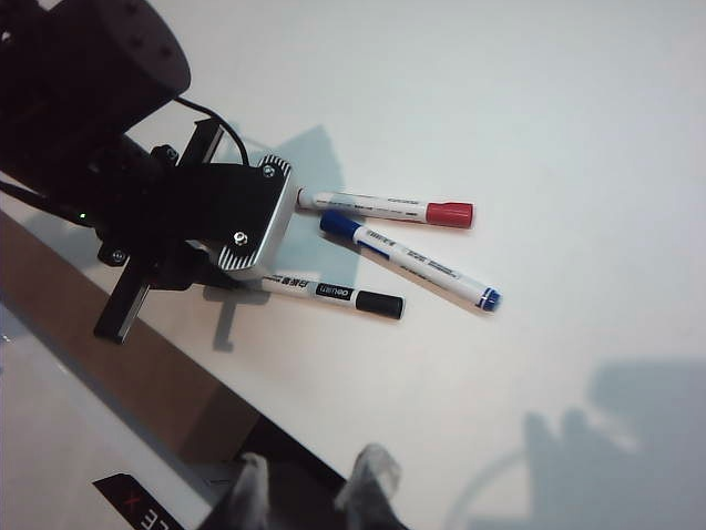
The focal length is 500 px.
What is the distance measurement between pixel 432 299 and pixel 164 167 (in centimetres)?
19.7

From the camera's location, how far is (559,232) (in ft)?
1.11

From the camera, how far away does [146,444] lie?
40.9 cm

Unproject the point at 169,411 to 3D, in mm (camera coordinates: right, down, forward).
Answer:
(-455, 363, 1258)

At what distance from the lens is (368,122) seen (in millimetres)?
409

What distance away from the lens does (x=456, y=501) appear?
0.32 metres

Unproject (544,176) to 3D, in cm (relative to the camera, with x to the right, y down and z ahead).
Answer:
(13.4, -6.2, 35.2)

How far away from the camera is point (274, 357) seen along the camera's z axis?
0.38 m

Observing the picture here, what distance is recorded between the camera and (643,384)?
30.1 centimetres

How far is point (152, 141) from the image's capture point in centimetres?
48.1

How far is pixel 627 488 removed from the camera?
0.954ft

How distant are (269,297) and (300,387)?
75mm

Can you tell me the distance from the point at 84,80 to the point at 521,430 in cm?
30.4

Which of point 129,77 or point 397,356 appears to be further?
point 397,356

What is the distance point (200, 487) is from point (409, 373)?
7.52 inches

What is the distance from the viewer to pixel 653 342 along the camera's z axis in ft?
1.00

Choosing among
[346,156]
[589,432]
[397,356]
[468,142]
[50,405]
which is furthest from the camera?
[50,405]

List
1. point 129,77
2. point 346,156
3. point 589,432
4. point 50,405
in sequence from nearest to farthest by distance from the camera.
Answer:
point 129,77 → point 589,432 → point 346,156 → point 50,405

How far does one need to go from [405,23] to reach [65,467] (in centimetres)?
46.3

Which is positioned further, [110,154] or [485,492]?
[485,492]

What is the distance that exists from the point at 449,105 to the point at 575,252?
147mm

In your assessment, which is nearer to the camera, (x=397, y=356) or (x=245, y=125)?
(x=397, y=356)

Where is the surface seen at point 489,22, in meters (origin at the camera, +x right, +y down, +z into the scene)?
(0.107, -0.190, 0.396)
